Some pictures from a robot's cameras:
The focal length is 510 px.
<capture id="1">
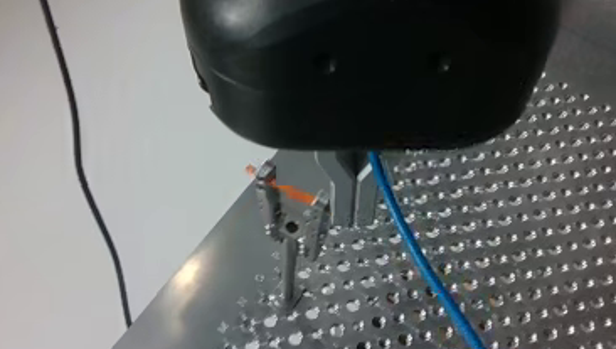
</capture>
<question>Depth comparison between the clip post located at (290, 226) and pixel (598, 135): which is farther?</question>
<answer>pixel (598, 135)</answer>
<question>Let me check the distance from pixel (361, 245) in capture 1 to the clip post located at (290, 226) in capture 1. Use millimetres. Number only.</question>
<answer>138</answer>
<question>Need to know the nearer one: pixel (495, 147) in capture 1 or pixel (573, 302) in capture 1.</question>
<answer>pixel (573, 302) in capture 1</answer>
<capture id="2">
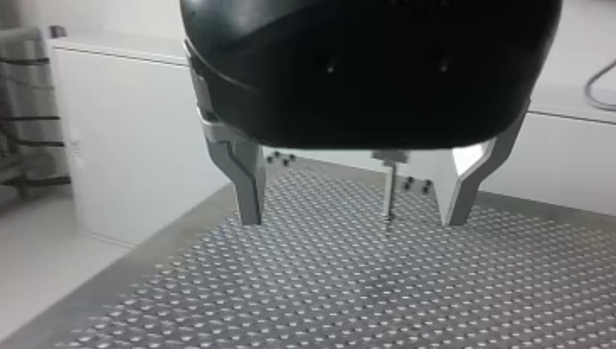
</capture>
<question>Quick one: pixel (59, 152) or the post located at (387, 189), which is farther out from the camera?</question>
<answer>pixel (59, 152)</answer>
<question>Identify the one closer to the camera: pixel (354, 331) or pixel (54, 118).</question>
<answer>pixel (354, 331)</answer>
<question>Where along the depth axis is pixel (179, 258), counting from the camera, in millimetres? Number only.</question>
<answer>589</answer>
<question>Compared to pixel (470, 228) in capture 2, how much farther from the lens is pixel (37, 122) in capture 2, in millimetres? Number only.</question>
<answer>1394</answer>
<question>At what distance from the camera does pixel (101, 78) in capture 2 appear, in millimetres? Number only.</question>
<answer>1617</answer>
